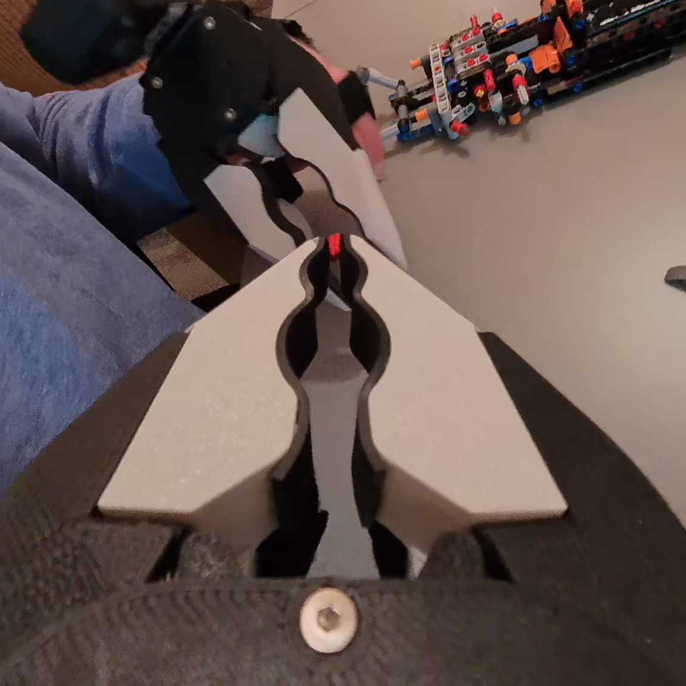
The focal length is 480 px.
Input: The point at (550, 558) — depth in millimetres? Digits only.
Output: 63
Input: What's the range from the camera to the grey table @ (539, 239) in millimetres? Digits only.
Output: 267
Input: The point at (278, 5) or the point at (159, 16), farther from camera?
Output: point at (278, 5)
Input: How far back from the lens is the point at (108, 126) in millimetres? Digits only.
Output: 357
Input: Estimate the camera's range to the point at (606, 375). I need it in millimetres. Digits only.
Output: 223
Input: Let me know the depth of the point at (684, 496). I need it in millimetres. Digits only.
Output: 194
Input: From where this photo was taken, how far away is the point at (420, 318) in millimetres? Digits only.
Output: 99
